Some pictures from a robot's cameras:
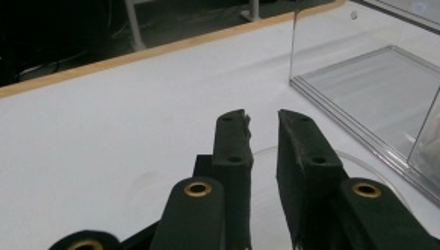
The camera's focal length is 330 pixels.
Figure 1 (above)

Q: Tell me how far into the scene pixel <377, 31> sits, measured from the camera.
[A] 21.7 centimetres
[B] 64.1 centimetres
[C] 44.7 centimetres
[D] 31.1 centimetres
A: A
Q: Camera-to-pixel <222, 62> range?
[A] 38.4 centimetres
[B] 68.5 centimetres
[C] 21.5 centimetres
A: A
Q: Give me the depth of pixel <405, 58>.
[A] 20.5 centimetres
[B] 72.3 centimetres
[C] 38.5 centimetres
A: A
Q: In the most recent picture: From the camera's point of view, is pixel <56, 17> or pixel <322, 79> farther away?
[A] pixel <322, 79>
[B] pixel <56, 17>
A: B
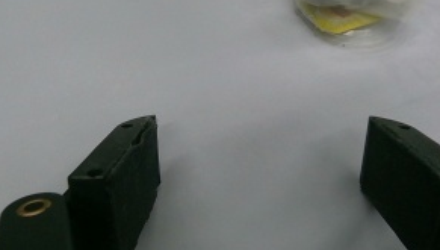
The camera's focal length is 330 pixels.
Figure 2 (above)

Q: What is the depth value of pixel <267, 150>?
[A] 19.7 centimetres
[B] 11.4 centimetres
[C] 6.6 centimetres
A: B
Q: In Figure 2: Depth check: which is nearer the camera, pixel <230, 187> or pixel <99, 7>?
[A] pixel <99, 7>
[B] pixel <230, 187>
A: B
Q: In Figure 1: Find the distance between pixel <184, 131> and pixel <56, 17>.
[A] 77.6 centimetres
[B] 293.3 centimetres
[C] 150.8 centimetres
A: C
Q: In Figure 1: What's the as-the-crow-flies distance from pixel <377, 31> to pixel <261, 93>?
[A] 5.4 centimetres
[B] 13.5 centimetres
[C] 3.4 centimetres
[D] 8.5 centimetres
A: B
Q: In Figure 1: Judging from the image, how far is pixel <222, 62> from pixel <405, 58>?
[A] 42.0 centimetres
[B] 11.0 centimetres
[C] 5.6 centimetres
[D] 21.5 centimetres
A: D
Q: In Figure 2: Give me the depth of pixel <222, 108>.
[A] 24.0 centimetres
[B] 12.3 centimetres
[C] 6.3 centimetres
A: B
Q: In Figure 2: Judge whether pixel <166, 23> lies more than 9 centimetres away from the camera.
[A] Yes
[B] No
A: A
